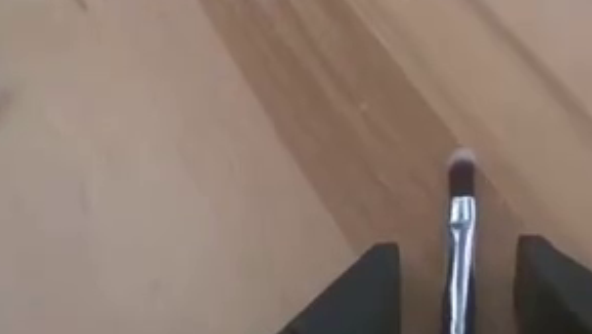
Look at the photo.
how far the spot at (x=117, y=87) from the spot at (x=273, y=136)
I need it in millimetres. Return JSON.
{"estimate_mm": 27}
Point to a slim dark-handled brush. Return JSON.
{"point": [459, 230]}
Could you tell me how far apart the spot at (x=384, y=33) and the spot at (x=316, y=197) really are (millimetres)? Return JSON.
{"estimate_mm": 28}
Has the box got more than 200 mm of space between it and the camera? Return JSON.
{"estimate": null}
